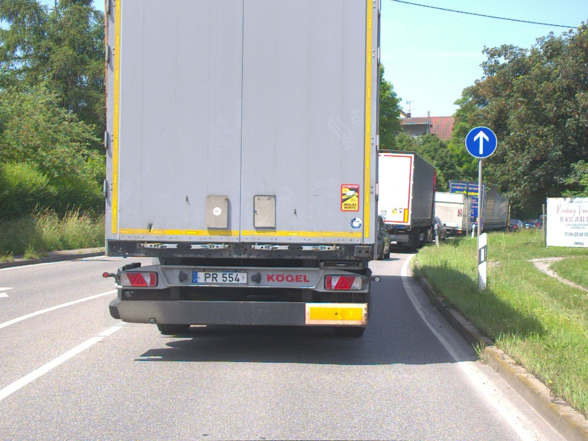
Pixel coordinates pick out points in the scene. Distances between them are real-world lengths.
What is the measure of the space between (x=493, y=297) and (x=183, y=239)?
7456mm

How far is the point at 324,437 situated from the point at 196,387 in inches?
107

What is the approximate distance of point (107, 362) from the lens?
11987mm

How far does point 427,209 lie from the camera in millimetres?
51430

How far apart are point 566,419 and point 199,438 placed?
2447 mm

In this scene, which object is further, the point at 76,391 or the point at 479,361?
the point at 479,361

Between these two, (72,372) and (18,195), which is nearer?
(72,372)

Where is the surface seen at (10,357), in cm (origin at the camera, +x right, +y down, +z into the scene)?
(-277, 133, 1231)

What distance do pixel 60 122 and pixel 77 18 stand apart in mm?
17667

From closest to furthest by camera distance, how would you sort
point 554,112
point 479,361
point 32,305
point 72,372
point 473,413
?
point 473,413 < point 72,372 < point 479,361 < point 32,305 < point 554,112

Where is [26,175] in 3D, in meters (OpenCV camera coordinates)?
(-7.71, -1.30, 36.32)

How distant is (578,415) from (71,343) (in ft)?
22.0

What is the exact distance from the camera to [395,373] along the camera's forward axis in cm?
1150

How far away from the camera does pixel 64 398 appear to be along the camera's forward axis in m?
9.79

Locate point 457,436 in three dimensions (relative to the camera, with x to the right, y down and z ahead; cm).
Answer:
(108, 142, 834)

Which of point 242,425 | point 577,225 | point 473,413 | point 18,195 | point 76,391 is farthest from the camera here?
point 577,225

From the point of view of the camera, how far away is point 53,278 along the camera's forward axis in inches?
960

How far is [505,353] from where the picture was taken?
473 inches

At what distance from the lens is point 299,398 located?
9.86 meters

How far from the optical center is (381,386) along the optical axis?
429 inches

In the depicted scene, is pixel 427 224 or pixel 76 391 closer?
pixel 76 391

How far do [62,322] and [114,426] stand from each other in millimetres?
7410

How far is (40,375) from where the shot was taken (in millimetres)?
11035
